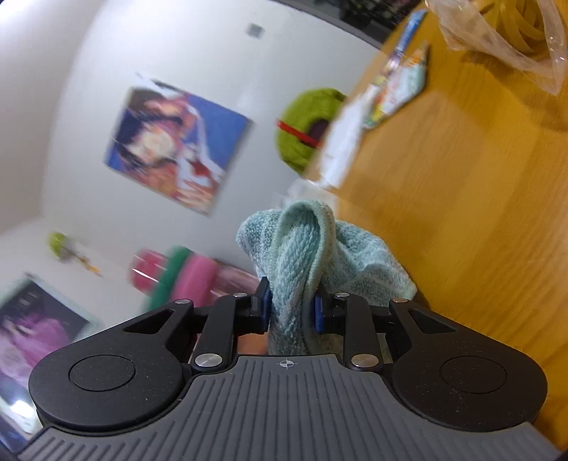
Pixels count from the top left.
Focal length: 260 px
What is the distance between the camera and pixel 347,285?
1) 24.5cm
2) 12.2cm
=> 2
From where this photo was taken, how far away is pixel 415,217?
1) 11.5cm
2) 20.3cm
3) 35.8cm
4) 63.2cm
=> 2
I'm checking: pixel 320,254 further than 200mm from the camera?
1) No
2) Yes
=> 1
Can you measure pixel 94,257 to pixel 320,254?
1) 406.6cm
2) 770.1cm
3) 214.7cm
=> 3
